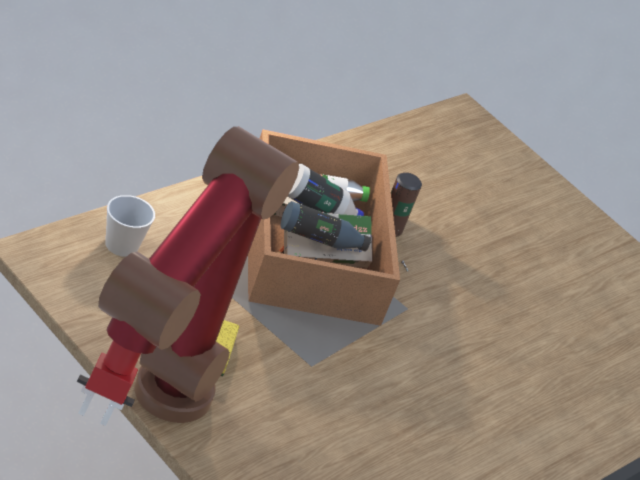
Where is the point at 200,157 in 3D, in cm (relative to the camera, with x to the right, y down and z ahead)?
(-35.0, -24.1, 490.3)

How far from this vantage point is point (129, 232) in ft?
10.09

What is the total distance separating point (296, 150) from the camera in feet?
11.04

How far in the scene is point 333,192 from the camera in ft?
10.70

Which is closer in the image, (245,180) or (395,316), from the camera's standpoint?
(245,180)

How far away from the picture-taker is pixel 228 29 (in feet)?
17.89

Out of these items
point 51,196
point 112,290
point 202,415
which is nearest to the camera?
point 112,290

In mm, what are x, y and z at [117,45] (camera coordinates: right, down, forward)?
(-630, -605, 5212)

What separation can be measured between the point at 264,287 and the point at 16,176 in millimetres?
1690

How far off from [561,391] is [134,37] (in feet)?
8.22

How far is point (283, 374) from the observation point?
118.50 inches

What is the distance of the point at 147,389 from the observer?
2.84m

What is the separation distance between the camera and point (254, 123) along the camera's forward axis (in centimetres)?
510.5

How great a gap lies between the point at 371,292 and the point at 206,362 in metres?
0.46

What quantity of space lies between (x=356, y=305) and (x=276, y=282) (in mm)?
162

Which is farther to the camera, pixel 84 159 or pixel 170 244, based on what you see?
pixel 84 159

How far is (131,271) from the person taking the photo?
2477mm
